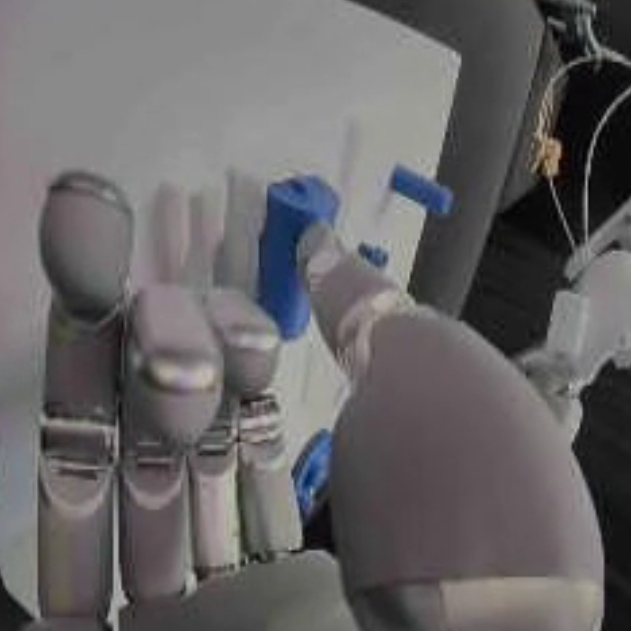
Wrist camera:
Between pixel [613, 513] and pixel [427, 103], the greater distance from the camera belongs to pixel [613, 513].
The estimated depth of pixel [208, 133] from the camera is 5.1in.
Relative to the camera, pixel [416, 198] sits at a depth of 9.4in.
